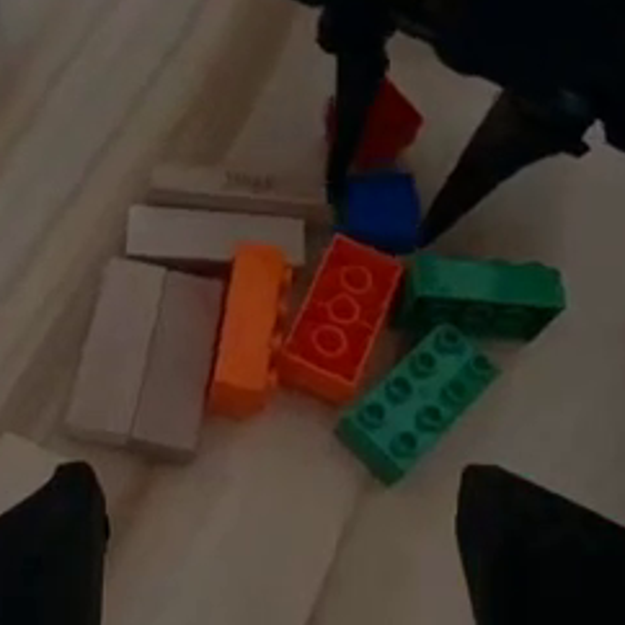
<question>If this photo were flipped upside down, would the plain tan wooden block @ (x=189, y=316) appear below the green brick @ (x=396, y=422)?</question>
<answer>Yes.</answer>
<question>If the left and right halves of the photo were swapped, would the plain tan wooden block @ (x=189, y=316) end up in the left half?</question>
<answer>No.</answer>
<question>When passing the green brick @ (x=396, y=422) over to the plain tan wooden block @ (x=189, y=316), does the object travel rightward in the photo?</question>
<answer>No.</answer>
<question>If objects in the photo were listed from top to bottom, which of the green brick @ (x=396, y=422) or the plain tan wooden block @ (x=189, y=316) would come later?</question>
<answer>The green brick.</answer>
